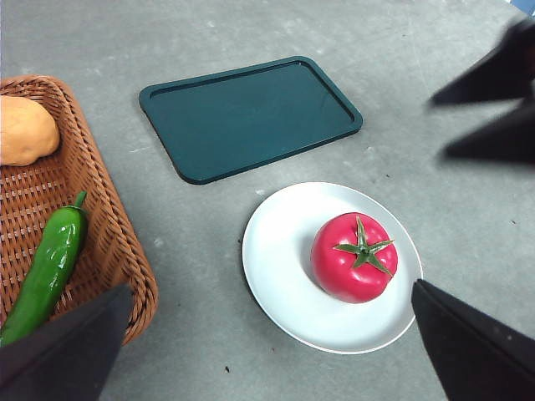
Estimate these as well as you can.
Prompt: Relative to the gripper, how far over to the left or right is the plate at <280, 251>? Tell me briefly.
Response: Best guess: 0.6 centimetres right.

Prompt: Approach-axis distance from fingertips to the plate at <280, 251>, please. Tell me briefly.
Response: Something like 24.2 centimetres.

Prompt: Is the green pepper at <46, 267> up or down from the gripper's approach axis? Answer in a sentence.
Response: Move down.

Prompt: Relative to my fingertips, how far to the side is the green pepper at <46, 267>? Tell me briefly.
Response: Best guess: 18.2 centimetres left.

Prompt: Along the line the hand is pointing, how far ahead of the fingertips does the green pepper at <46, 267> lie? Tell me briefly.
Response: Looks like 16.1 centimetres.

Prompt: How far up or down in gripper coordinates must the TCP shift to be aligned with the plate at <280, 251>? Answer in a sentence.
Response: Move the gripper 11.4 centimetres down.

